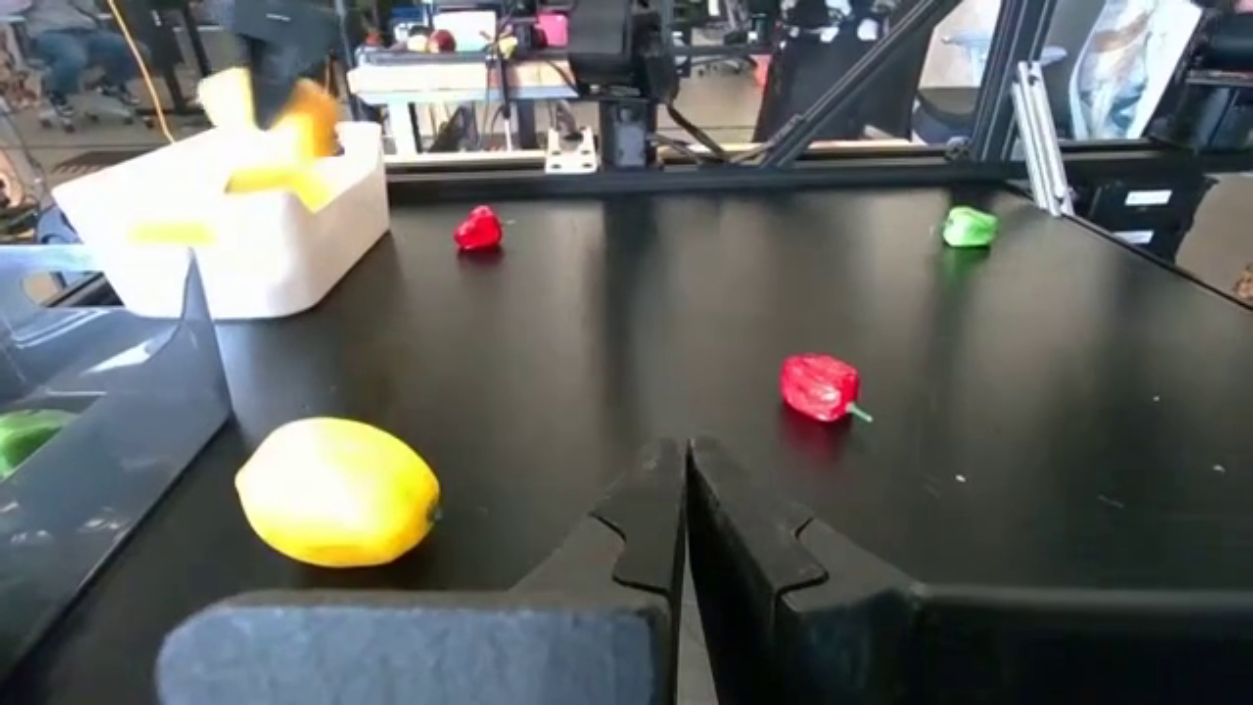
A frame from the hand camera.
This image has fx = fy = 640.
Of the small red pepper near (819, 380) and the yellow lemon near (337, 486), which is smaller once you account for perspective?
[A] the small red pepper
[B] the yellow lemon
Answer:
[A] the small red pepper
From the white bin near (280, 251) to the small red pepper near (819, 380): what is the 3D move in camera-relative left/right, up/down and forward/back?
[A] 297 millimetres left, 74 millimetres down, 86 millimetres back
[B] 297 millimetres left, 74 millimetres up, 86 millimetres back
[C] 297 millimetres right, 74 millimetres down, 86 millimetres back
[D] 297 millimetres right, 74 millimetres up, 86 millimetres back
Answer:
[C] 297 millimetres right, 74 millimetres down, 86 millimetres back
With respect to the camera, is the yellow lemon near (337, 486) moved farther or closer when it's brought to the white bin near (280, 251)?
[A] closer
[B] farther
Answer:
[B] farther
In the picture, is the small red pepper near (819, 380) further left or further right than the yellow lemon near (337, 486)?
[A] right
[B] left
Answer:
[A] right
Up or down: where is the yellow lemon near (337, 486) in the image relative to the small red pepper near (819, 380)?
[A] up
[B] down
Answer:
[B] down
